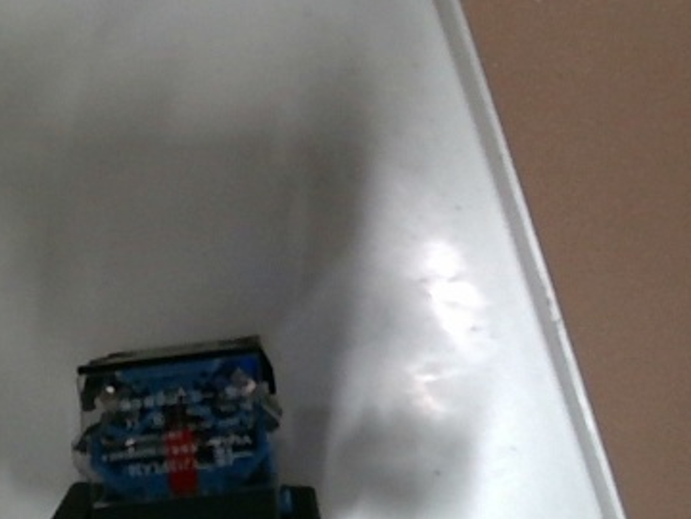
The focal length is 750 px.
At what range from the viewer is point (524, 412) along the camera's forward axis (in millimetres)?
187

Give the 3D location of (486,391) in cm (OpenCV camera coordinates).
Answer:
(3.3, 3.2, 18.5)

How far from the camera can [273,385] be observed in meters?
0.15

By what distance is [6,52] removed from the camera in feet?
0.56

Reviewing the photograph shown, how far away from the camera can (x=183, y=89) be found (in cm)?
17.5

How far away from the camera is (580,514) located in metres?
0.19

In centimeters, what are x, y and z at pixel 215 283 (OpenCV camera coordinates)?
(-3.1, 0.6, 17.6)

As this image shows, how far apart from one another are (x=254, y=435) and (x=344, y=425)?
0.05 meters

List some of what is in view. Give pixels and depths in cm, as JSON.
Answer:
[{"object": "button", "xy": [179, 443], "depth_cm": 13.5}]

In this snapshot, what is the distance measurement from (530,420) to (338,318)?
0.05m

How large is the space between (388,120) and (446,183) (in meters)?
0.02

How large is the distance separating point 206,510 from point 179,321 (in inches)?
2.12

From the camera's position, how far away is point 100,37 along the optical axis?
0.17 m

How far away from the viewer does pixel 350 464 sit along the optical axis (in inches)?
7.11

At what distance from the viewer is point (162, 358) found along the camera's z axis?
13.8 centimetres
